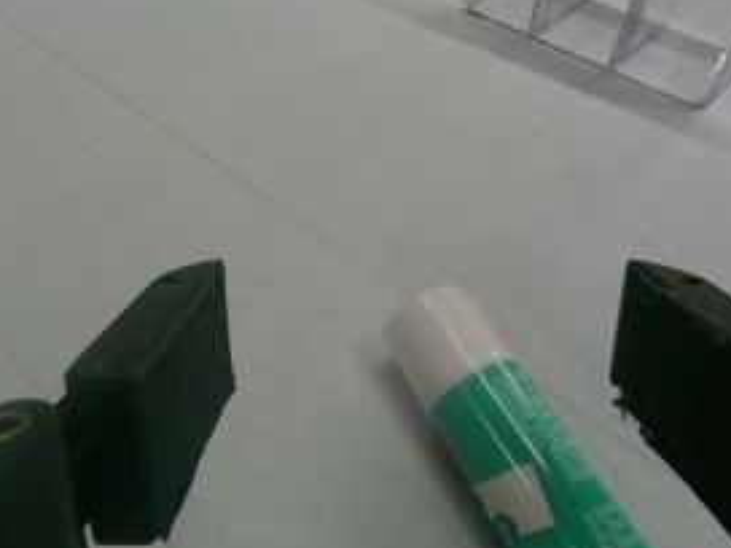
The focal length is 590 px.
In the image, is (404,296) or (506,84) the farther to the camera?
(506,84)

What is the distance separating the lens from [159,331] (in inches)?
2.94

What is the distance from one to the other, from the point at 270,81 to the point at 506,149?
107mm

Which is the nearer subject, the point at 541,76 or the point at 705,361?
the point at 705,361

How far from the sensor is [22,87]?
25.1 centimetres

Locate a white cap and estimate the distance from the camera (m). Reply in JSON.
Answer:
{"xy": [447, 342], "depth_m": 0.142}

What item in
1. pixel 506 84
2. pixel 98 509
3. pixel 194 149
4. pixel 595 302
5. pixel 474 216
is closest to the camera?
pixel 98 509

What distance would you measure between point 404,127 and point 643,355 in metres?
0.163

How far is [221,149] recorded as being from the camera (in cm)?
22.5

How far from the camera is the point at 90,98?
0.247 meters

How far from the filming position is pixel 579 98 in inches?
9.77

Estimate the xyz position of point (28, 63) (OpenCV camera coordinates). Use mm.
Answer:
(-153, -96, 264)

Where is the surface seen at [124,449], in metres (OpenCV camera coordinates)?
(-0.027, 0.020, 0.067)

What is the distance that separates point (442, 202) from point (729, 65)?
0.484 ft

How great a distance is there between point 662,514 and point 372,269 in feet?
0.337

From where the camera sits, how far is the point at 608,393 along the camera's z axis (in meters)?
0.160

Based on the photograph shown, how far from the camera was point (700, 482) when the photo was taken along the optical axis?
0.080m

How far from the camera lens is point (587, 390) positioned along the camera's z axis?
161 millimetres
